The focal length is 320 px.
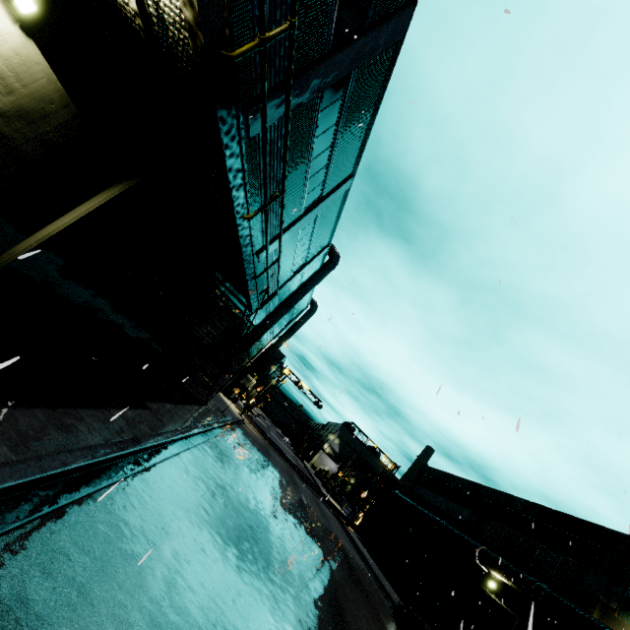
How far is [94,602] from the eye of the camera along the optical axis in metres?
3.73

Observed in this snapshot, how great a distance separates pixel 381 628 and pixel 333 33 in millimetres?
21995

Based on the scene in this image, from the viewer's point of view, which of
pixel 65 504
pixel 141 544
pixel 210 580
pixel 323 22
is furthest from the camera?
pixel 323 22

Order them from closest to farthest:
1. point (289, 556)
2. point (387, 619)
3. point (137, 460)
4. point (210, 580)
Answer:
point (210, 580) < point (137, 460) < point (289, 556) < point (387, 619)

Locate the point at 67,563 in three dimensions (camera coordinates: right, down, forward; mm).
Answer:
(-3026, 3038, 3850)

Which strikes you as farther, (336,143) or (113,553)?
(336,143)

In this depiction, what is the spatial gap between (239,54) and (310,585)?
45.1 ft

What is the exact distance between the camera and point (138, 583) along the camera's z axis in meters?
4.51

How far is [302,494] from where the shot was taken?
27.6 m

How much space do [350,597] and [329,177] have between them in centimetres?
1924

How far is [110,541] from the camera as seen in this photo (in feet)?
15.5

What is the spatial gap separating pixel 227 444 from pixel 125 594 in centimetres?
1458

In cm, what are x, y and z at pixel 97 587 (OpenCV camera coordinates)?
(-271, 340, 393)

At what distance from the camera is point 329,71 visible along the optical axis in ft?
31.4

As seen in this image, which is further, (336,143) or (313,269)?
(313,269)

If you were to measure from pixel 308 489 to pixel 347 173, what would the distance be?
32.8m

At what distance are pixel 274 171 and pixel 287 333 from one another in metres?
27.9

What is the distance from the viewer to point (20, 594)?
316 cm

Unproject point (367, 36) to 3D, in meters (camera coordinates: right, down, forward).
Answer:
(1.64, -8.64, 9.78)

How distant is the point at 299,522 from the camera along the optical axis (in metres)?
17.2

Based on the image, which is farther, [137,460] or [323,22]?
[323,22]

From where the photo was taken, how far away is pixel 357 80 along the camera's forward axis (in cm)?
1153

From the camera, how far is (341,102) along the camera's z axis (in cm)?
1204
